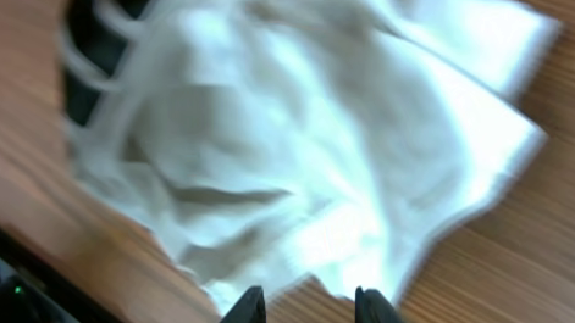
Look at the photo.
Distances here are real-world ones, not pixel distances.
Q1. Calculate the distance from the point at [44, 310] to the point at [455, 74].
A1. 461 mm.

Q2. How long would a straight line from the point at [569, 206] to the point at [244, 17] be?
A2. 172 mm.

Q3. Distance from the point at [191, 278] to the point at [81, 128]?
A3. 173 mm.

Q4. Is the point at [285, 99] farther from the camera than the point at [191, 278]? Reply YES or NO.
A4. NO.

